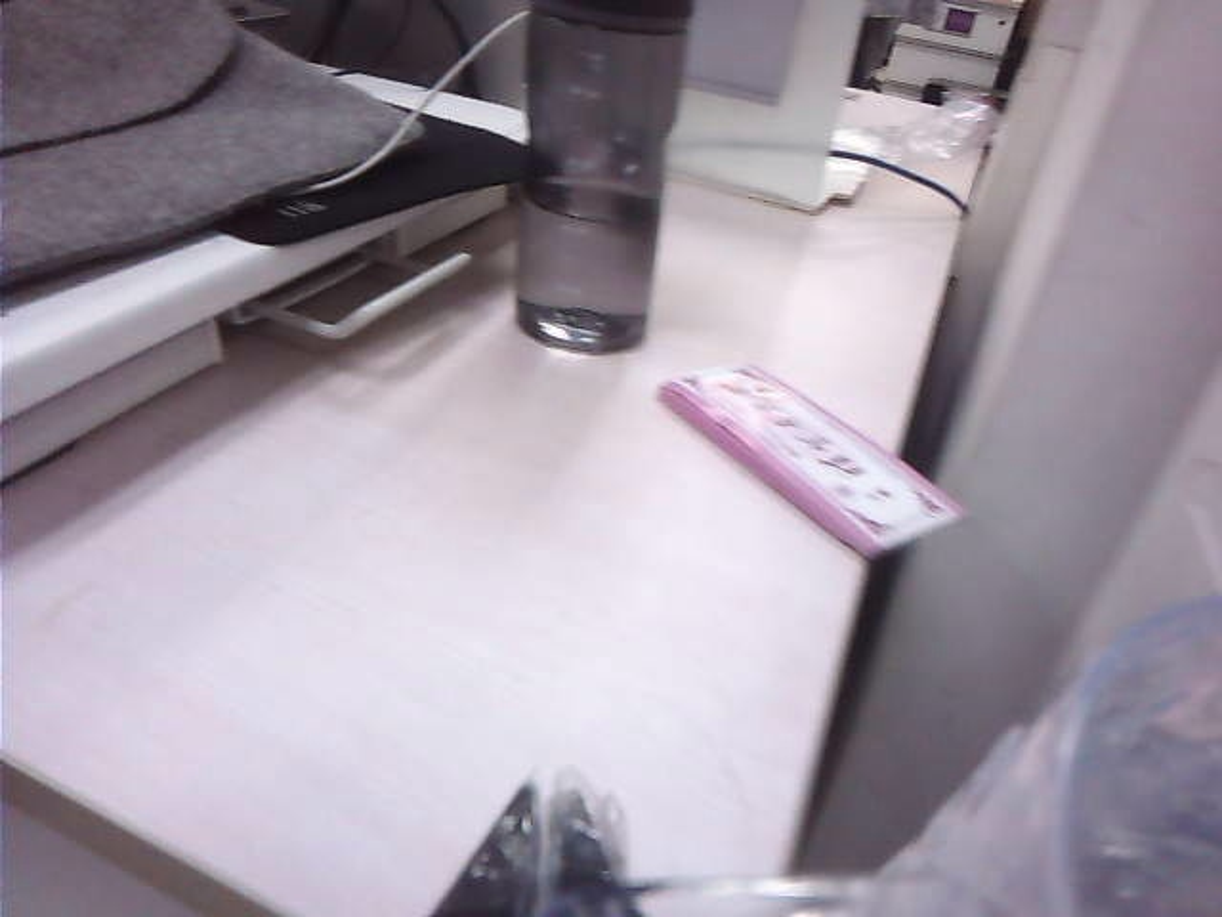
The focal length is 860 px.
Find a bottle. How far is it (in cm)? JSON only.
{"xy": [604, 58], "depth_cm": 36.7}
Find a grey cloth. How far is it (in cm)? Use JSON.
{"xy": [159, 148], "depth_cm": 38.0}
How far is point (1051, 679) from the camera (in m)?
0.421
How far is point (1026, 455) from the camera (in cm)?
38.9
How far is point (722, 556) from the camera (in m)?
0.319
